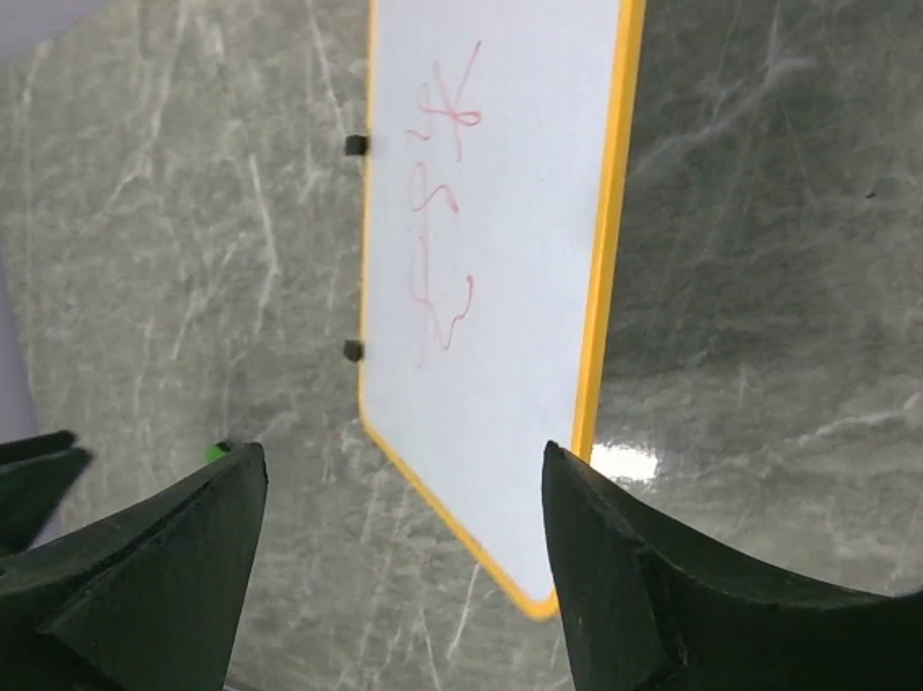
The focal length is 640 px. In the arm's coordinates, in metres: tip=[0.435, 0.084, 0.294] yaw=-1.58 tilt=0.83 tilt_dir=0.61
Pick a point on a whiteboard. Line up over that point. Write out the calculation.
Whiteboard: pixel (502, 91)
Spot straight below the gripper: (557, 378)
Error right in the image ~ -0.044 m
Error up in the image ~ 0.107 m
Image right, in the arm's axes = (cos(yaw), sin(yaw)) = (cos(-1.58), sin(-1.58)) = (-0.009, -1.000)
Image up, in the arm's axes = (-sin(yaw), cos(yaw)) = (1.000, -0.009)
Move = error right * image right + error up * image up = -0.044 * (-0.009, -1.000) + 0.107 * (1.000, -0.009) = (0.107, 0.043) m
Target = tip + move = (0.435, 0.084) + (0.107, 0.043) = (0.542, 0.127) m
Distance to move = sqrt(0.107**2 + 0.043**2) = 0.115 m
Lined up to begin with (within 0.02 m)? 0.115 >= 0.02, so no
